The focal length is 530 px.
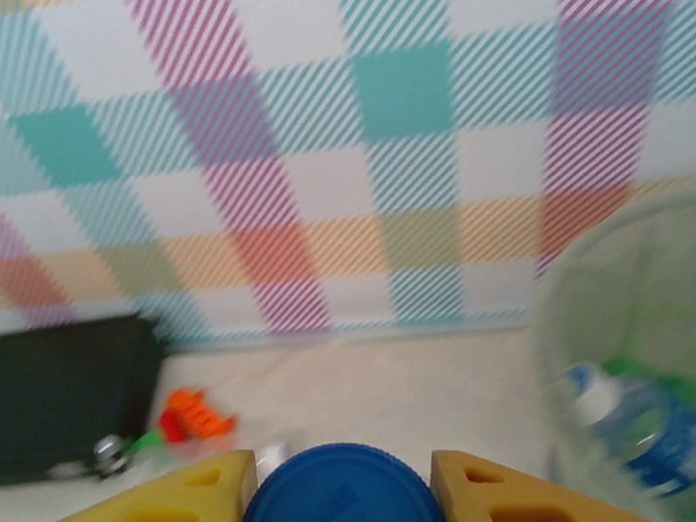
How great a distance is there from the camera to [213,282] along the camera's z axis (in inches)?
26.28

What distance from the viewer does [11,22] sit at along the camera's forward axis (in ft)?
1.498

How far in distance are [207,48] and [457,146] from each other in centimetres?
24.9

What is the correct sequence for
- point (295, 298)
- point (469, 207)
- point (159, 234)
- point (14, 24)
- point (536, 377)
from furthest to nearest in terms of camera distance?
point (295, 298) > point (159, 234) > point (469, 207) > point (14, 24) > point (536, 377)

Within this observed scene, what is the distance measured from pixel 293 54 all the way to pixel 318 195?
152 mm

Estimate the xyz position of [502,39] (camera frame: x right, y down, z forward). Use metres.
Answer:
(0.130, -0.187, 0.452)

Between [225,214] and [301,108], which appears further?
[225,214]

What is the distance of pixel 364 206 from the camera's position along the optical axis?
576 mm

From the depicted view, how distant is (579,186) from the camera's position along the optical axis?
0.548m

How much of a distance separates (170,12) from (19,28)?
140 mm

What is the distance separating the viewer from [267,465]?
51.2 centimetres

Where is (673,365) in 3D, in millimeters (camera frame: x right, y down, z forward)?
(269, 86, 432)

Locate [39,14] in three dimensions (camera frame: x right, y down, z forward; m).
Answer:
(-0.266, -0.213, 0.451)

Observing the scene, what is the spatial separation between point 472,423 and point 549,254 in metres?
0.215

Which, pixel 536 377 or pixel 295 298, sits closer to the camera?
pixel 536 377

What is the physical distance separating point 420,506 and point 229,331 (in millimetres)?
683

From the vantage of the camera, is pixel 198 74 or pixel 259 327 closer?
pixel 198 74

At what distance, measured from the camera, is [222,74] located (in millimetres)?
482

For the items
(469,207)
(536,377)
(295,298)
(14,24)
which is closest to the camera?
(536,377)

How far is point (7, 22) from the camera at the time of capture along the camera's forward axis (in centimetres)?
45.7

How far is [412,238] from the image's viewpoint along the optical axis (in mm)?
605

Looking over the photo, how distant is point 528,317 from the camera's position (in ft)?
2.188
